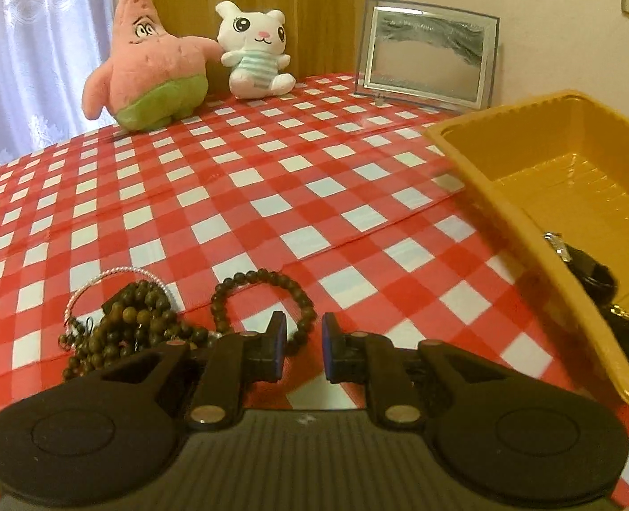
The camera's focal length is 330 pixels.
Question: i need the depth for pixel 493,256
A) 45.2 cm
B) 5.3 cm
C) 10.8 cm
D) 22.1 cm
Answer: D) 22.1 cm

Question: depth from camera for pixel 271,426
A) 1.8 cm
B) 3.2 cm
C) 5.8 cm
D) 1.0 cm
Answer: C) 5.8 cm

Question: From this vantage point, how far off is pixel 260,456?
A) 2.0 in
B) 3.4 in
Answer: A) 2.0 in

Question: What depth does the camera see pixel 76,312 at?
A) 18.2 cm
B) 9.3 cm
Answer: A) 18.2 cm

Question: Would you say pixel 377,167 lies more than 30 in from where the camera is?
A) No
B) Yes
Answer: A) No

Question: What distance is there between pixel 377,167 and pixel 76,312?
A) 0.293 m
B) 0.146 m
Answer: A) 0.293 m

